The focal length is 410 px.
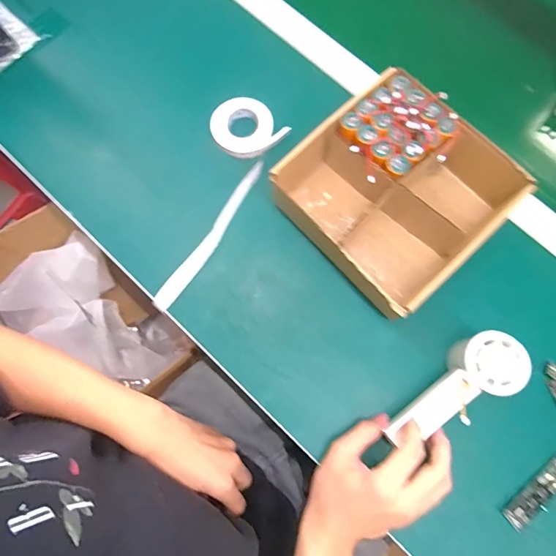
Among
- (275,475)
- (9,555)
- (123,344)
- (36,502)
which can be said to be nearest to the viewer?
(9,555)

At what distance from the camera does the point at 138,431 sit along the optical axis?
0.41 metres

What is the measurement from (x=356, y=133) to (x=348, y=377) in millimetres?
257

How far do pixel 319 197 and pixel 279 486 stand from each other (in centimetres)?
39.9

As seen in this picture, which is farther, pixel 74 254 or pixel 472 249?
pixel 74 254

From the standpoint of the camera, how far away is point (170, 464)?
1.347 ft

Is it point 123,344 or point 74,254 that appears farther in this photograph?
point 123,344

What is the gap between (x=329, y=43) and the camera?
588 millimetres

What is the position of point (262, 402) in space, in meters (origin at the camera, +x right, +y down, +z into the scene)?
(-0.017, 0.132, 0.437)

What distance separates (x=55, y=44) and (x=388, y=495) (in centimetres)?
67.6

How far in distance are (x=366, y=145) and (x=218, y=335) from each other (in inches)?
10.12

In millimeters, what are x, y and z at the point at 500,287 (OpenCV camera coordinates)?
(285, 13, 528)

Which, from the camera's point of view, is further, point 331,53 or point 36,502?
point 331,53

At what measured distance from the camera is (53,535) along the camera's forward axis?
0.779 ft

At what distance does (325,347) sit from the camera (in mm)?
455

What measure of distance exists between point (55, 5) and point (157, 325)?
2.437 feet

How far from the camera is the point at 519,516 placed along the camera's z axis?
402mm

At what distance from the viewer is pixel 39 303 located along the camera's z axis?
970mm

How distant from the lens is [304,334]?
1.506 feet

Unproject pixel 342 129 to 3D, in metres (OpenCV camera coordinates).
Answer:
(0.068, -0.156, 0.433)

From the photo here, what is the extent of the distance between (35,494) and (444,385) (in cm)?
34.9

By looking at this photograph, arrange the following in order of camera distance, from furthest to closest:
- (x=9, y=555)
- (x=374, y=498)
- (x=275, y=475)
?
(x=275, y=475)
(x=374, y=498)
(x=9, y=555)

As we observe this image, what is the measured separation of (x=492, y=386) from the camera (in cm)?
38.9
